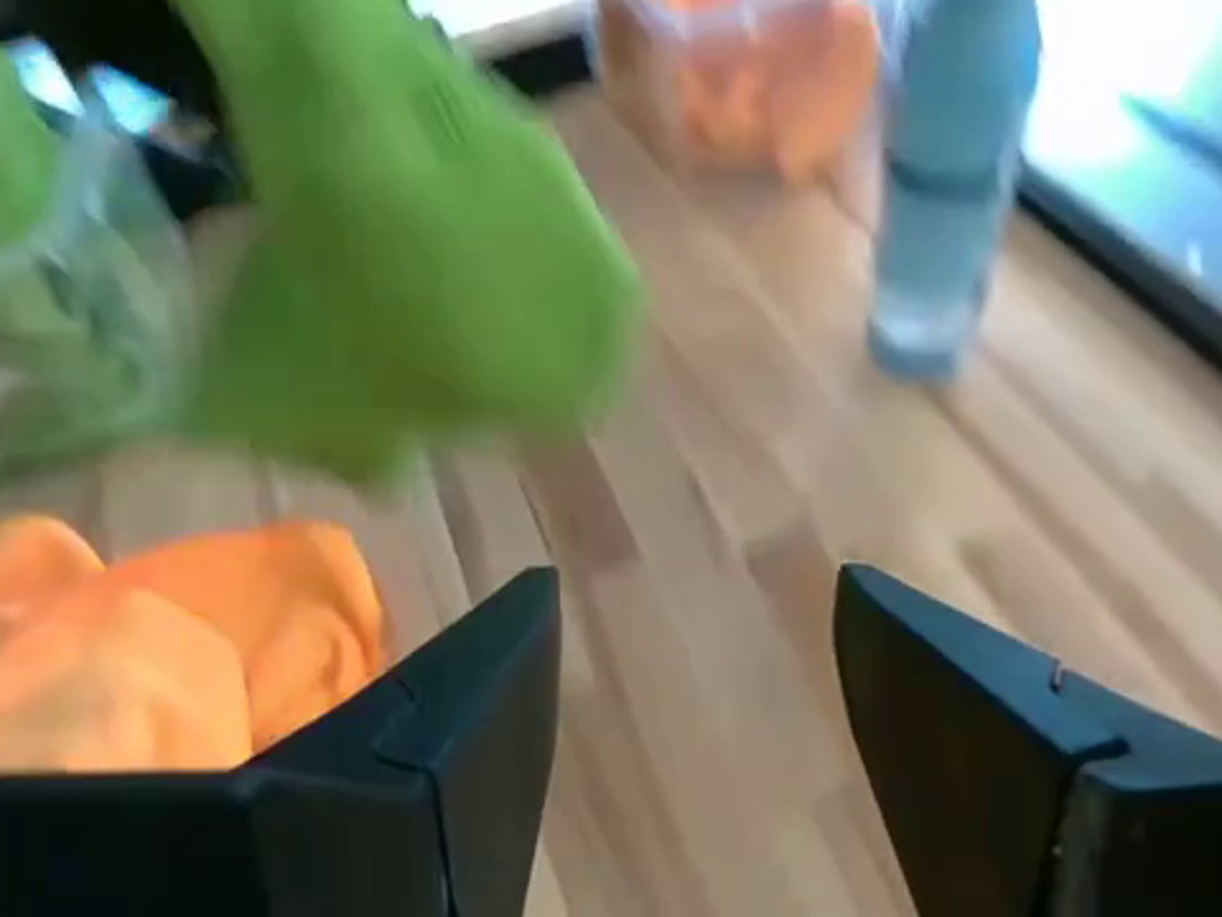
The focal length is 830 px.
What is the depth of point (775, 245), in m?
0.55
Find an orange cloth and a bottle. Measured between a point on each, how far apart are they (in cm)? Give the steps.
Orange cloth: pixel (52, 663), depth ≈ 38.9 cm
Bottle: pixel (968, 75), depth ≈ 32.4 cm
Offset across the image ≈ 47.8 cm
Depth offset = 38.9 - 32.4 = 6.5 cm
Total distance = √(offset across the image² + depth offset²) = √(47.8² + 6.5²) = 48.2 cm
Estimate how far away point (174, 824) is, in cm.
3.5
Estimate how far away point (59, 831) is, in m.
0.04
